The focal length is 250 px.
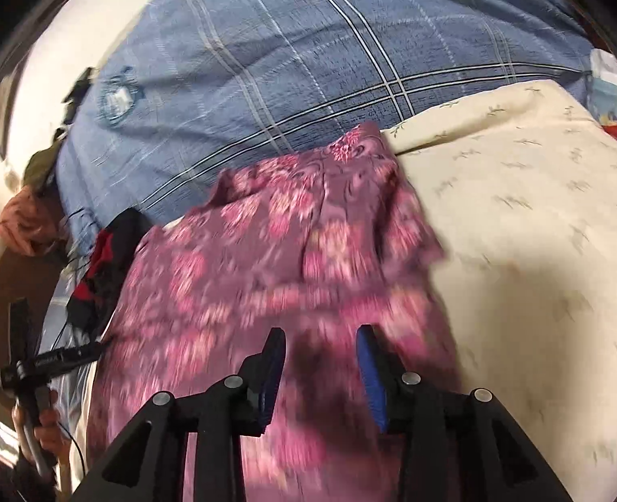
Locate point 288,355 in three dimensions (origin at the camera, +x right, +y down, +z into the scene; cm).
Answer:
(-1.0, 5.3, 11.8)

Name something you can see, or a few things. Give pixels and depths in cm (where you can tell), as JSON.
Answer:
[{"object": "cream cushion", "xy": [535, 235]}, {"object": "blue plaid blanket", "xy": [313, 74], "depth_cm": 22.6}]

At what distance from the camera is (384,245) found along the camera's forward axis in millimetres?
135

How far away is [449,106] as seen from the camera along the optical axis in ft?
0.659

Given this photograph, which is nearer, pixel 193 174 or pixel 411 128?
pixel 411 128

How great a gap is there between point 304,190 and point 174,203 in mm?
278

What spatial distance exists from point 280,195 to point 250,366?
0.168m

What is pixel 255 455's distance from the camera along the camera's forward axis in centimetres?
9.1

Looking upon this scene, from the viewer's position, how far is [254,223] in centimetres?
21.5

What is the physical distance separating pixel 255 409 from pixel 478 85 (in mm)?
336

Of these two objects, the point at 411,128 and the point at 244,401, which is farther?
the point at 411,128

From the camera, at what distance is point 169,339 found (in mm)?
186

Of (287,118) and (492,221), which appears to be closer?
(492,221)

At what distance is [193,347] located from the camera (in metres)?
0.163

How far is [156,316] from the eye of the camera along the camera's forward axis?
217 mm

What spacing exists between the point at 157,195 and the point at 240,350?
35.7cm

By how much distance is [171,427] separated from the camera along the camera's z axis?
2.10 inches

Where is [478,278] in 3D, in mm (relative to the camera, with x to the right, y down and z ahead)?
(86, 13, 103)
